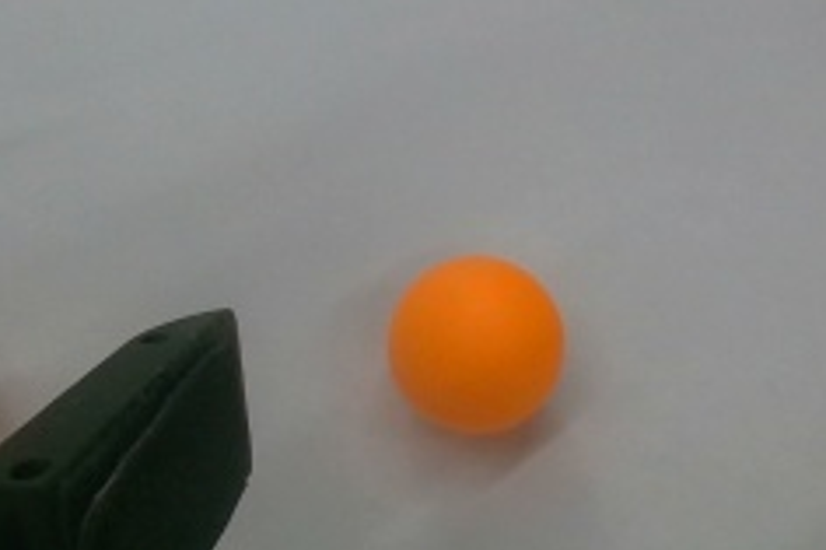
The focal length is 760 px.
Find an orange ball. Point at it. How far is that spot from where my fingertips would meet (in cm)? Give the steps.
Where the fingertips would meet: at (555, 348), depth ≈ 11.4 cm
Orange ball: at (477, 324), depth ≈ 15.9 cm
Forward = object depth - fingertip depth = 15.9 - 11.4 = 4.5 cm
Right of the fingertips ≈ -1.2 cm
Down from the fingertips ≈ -0.2 cm
Straight-line distance = sqrt(forward^2 + right^2 + down^2) = sqrt(4.5^2 + (-1.2)^2 + (-0.2)^2) = 4.7 cm
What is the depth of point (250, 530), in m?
0.166
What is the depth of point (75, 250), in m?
0.195
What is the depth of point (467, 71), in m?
0.250
